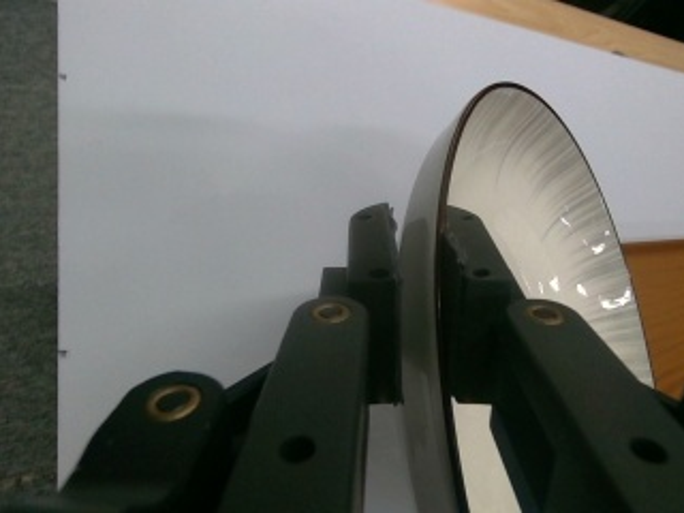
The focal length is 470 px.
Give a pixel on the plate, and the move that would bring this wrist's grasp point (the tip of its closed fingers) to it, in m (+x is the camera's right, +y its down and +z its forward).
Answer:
(548,234), offset (0.076, -0.005, 0.088)

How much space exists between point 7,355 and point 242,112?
70.3 cm

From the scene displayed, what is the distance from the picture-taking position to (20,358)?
29.14 inches

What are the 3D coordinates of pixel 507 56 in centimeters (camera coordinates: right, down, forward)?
(13.8, -16.6, 37.4)

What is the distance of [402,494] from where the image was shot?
183 mm

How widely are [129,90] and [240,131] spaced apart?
2.05 inches

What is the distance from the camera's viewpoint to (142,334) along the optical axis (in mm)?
181

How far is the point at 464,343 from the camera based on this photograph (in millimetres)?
85

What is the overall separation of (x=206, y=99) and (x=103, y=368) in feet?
0.449

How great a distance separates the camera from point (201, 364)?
0.604 ft

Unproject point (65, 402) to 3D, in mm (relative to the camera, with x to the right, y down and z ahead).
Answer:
(-93, 49, 164)

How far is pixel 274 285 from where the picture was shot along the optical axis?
209 mm

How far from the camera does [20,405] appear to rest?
0.716m

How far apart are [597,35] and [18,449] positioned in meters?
0.946

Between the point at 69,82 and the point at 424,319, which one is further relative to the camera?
the point at 69,82

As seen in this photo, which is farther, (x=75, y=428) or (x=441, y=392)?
(x=75, y=428)

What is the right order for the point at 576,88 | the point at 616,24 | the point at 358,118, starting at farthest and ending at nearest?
the point at 616,24, the point at 576,88, the point at 358,118

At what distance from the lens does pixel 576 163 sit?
193mm
